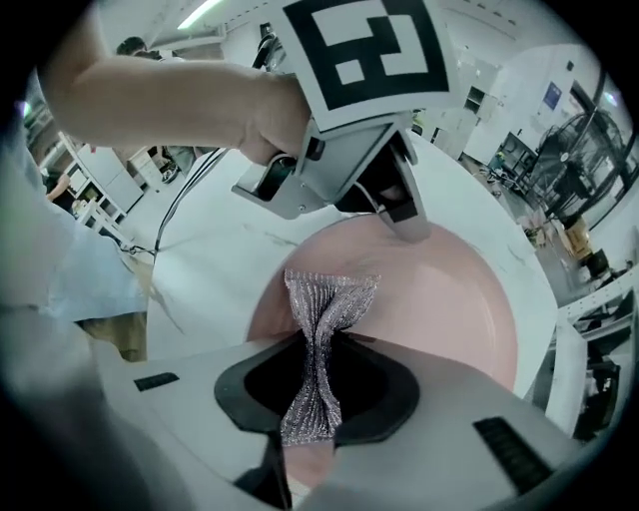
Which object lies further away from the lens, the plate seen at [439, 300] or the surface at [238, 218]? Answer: surface at [238, 218]
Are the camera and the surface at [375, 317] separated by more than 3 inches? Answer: Yes
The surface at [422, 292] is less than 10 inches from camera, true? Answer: Yes
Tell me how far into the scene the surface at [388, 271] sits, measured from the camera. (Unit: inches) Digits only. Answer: 5.7
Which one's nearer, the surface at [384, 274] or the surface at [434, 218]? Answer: surface at [384, 274]
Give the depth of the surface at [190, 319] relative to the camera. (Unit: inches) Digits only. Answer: 4.6
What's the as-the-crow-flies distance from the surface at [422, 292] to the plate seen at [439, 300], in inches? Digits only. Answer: 0.9
